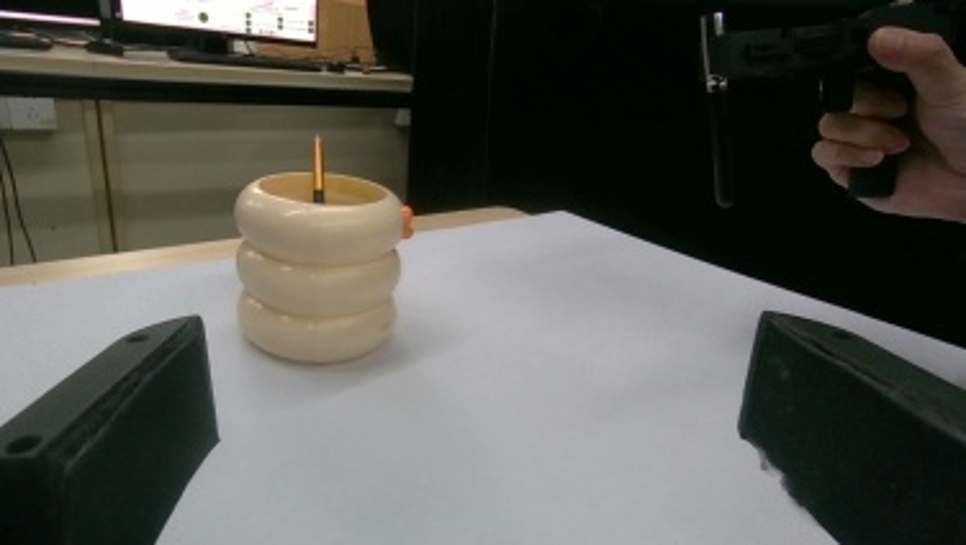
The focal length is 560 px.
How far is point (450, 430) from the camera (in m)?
0.299
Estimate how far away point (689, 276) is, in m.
0.568
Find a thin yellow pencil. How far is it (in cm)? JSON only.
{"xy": [317, 165], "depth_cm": 36.5}
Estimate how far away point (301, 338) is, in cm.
32.8
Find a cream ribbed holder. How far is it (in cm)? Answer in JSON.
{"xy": [317, 271], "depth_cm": 31.4}
